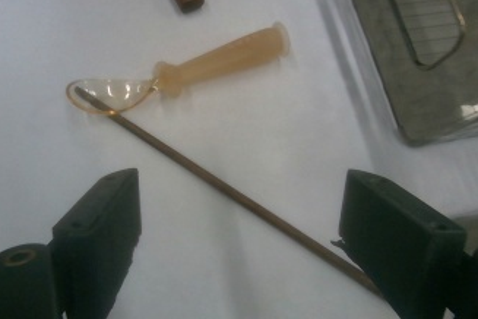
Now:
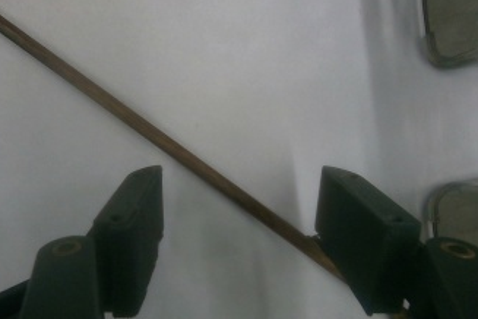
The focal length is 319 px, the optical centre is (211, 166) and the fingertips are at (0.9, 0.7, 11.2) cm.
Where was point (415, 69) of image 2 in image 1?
[396, 148]
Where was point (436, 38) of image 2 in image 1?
[405, 129]
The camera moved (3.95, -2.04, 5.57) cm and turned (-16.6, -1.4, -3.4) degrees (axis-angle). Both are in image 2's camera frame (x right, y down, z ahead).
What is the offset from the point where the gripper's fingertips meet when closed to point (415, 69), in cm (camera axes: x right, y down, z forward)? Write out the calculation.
Match in image 1: (396, 148)
Lens distortion: small
Without the rotation = (396, 148) rotated by (16.6, 1.4, 3.4) degrees = (421, 62)
Disparity in y = 62 - 69 = -7 px, too small to triangulate
Depth ≈ 12.5 cm
Right of the camera = (x - centre x) * depth / focal length = (415 - 211) * 12.5 / 319 = 8.0 cm
Down from the camera = (y - centre y) * depth / focal length = (69 - 166) * 12.5 / 319 = -3.8 cm
Offset = (right, down, depth) - fingertips = (8.0, -3.8, 12.5) - (0.9, 0.7, 11.2) = (7.1, -4.5, 1.3) cm
If I closed now, would that point be between the fingertips? no
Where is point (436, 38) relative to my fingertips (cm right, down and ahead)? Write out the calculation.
Match in image 1: (405, 129)
Lens distortion: small
Without the rotation = (405, 129) rotated by (16.6, 1.4, 3.4) degrees = (436, 41)
Disparity in y = 41 - 38 = 3 px, too small to triangulate
Depth ≈ 11.8 cm
Right of the camera = (x - centre x) * depth / focal length = (436 - 211) * 11.8 / 319 = 8.3 cm
Down from the camera = (y - centre y) * depth / focal length = (38 - 166) * 11.8 / 319 = -4.7 cm
Offset = (right, down, depth) - fingertips = (8.3, -4.7, 11.8) - (0.9, 0.7, 11.2) = (7.4, -5.4, 0.6) cm
If I closed now, would that point be between the fingertips? no
